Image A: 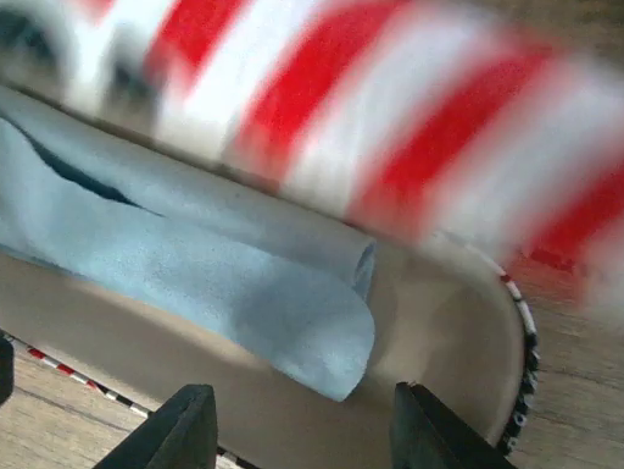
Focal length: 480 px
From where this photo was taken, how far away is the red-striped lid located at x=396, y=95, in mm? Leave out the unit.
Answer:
100
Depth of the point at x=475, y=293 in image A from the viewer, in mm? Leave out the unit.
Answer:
98
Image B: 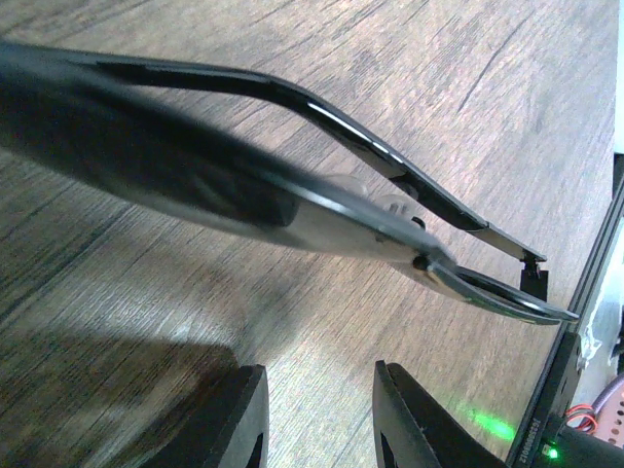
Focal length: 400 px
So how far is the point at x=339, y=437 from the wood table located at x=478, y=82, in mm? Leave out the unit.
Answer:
137
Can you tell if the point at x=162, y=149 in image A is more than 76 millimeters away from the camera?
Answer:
Yes.
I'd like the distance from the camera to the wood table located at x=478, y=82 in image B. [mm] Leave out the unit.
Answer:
154
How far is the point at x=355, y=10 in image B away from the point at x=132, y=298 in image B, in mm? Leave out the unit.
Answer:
86
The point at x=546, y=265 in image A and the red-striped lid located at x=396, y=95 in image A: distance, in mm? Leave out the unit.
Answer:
46
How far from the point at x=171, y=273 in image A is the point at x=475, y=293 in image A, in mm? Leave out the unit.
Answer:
64
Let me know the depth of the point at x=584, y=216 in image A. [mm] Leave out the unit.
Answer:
94
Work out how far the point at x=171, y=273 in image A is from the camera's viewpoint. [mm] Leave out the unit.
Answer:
103
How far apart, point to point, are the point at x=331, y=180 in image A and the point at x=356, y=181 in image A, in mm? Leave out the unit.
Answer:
5
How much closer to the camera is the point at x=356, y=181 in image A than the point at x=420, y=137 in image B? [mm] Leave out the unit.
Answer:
28
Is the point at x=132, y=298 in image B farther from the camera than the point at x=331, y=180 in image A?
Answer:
No.
